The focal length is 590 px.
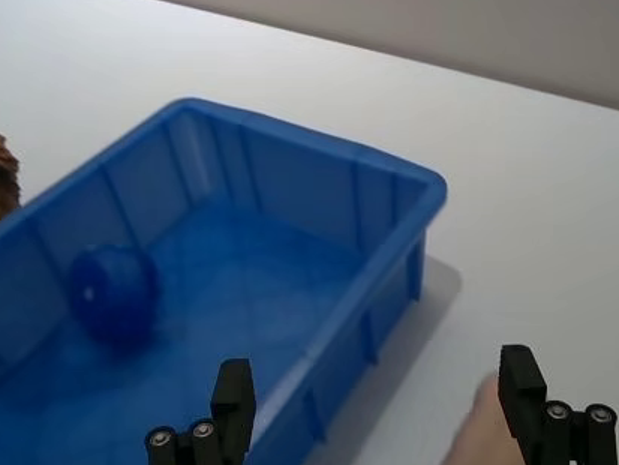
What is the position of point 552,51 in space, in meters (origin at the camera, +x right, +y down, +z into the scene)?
(0.189, -0.141, 0.442)

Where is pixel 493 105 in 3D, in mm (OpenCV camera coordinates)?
(143, -99, 447)

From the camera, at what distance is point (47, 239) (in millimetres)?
307

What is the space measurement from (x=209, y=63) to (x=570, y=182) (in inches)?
13.03

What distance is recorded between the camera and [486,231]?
1.162ft

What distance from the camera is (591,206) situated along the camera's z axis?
0.360m

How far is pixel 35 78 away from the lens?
0.552m

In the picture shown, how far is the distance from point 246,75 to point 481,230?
0.265 m

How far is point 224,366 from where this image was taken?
0.560ft

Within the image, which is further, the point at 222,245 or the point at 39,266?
the point at 222,245

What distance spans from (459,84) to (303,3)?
17.8 centimetres

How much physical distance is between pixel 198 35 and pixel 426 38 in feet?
0.737

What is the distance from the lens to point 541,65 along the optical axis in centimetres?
45.4

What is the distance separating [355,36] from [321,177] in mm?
265

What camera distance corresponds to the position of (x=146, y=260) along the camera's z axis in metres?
0.324

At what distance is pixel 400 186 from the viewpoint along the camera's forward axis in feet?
0.963

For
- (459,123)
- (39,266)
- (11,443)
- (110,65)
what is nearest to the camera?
(11,443)

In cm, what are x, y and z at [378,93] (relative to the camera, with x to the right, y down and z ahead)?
(5.6, -11.3, 47.6)

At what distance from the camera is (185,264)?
14.00 inches

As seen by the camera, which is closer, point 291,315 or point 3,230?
point 3,230

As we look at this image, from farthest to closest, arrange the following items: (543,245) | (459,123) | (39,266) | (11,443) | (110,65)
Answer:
(110,65), (459,123), (543,245), (39,266), (11,443)

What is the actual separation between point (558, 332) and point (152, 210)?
0.788ft

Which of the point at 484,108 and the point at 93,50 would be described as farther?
the point at 93,50
